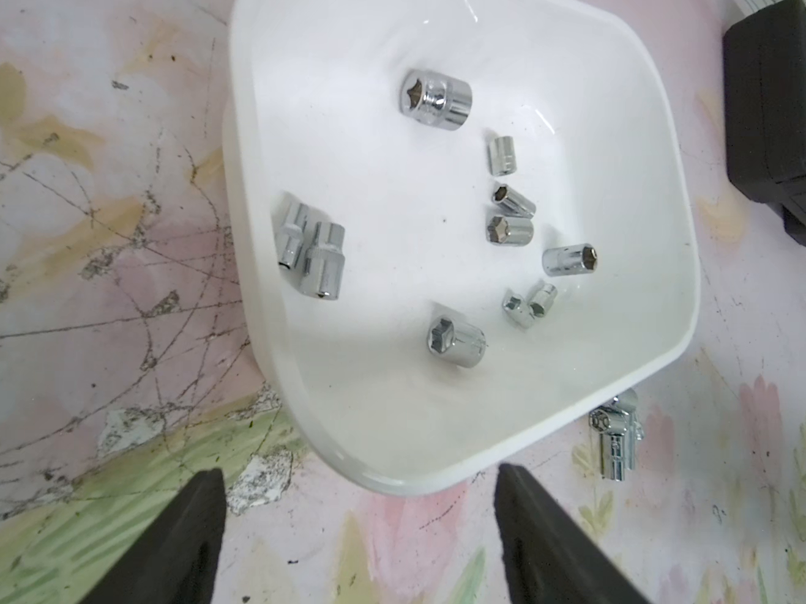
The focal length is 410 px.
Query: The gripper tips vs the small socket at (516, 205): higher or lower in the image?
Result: lower
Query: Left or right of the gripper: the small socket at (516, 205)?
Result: right
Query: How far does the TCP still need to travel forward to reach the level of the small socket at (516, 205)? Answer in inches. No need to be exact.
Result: 6
